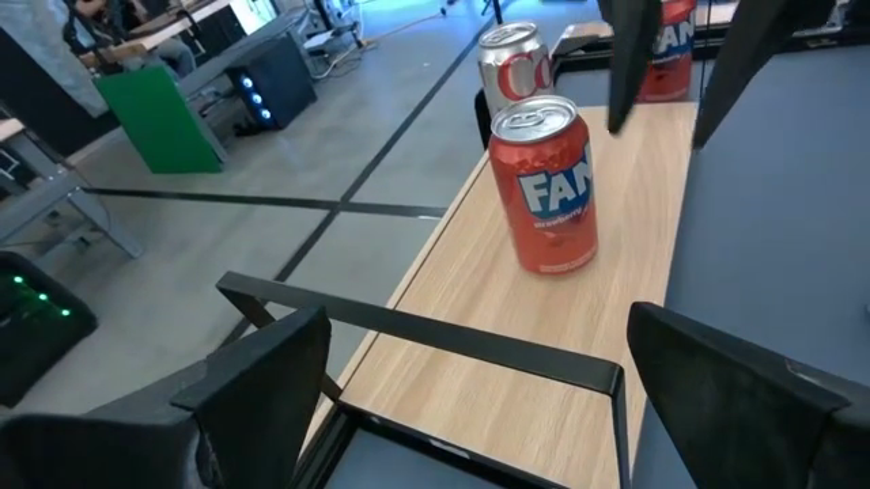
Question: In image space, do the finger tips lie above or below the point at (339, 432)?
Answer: above

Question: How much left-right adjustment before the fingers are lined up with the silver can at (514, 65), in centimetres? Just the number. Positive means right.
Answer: +5.8

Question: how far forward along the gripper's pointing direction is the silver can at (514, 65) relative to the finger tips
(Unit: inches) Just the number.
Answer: 13.4

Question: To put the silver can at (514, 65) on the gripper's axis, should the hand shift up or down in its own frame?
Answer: up

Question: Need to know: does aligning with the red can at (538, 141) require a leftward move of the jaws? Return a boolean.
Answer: false

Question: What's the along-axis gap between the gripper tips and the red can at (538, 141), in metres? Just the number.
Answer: 0.181

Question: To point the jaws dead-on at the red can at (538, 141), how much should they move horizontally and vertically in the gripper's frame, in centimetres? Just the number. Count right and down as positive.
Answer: [+5.1, -2.5]

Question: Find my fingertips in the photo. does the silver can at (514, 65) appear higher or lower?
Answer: higher

